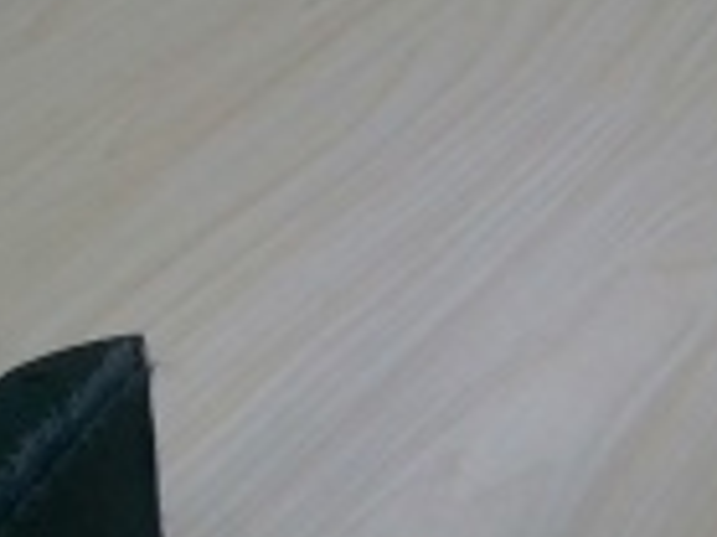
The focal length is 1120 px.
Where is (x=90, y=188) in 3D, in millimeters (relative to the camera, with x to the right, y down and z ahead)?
(-87, -26, 383)

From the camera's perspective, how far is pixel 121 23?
0.434 metres

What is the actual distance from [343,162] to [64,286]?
0.321 ft

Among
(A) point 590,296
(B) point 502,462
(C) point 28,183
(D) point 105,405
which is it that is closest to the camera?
(D) point 105,405

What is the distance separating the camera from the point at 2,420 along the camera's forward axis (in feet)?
0.270

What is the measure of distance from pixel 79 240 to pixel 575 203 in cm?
15.9

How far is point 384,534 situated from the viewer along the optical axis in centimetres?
29.8

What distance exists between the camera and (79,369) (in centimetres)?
9.0

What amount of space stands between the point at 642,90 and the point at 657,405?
13.2 centimetres

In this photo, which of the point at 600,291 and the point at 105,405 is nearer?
the point at 105,405

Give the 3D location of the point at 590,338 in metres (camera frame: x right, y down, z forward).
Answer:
(0.070, 0.021, 0.332)

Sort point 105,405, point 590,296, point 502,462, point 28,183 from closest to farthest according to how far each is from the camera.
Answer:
1. point 105,405
2. point 502,462
3. point 590,296
4. point 28,183

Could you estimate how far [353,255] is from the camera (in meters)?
0.358

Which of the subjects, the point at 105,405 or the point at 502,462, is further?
the point at 502,462

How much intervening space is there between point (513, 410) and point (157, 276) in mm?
120

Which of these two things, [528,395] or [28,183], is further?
[28,183]

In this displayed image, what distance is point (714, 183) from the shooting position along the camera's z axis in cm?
36.8

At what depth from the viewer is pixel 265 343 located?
13.33 inches

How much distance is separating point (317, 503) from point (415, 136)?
14.1cm

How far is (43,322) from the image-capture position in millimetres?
349

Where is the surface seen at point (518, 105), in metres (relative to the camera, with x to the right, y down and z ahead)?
(0.057, -0.057, 0.396)

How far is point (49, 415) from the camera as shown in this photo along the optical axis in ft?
0.269

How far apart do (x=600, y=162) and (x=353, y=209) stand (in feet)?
0.280
